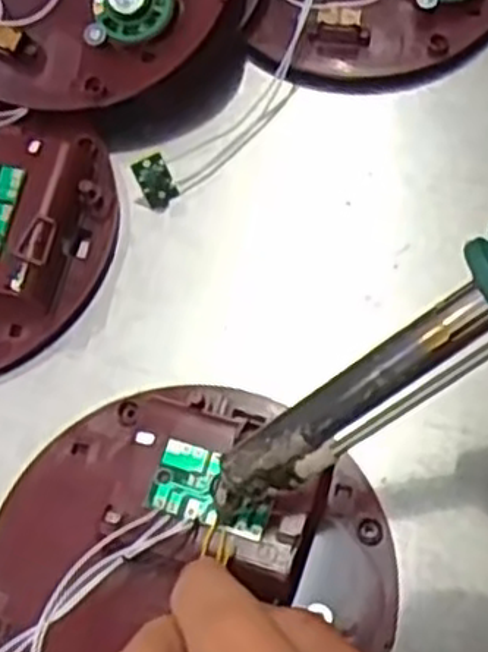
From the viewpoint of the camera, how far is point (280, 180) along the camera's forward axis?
344 millimetres

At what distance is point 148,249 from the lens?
0.338m

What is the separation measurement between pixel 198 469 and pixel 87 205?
109 millimetres

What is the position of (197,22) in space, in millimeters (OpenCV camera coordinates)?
(-16, -107, 340)

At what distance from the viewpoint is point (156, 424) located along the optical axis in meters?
0.286

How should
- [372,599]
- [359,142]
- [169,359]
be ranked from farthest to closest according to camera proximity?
[359,142], [169,359], [372,599]

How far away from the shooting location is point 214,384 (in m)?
0.309

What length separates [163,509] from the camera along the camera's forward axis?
272 millimetres

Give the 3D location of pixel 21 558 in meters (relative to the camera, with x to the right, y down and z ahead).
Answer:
(-0.067, 0.070, 0.290)

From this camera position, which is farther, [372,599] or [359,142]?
[359,142]

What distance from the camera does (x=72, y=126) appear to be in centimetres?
34.7

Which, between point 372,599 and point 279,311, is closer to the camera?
point 372,599

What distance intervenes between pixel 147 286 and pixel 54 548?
0.308ft

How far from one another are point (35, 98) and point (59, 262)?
0.209ft

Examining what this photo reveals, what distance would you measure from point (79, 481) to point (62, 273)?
0.236ft

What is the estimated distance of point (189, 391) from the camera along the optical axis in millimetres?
303

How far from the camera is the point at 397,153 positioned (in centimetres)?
34.3

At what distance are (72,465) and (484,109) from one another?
0.194 m

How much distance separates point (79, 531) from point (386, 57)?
203 millimetres

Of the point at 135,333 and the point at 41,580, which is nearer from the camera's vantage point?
the point at 41,580

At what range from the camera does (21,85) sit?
347mm

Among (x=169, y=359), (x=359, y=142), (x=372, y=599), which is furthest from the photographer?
(x=359, y=142)

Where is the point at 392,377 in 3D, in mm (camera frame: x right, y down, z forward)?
(35, 12, 224)
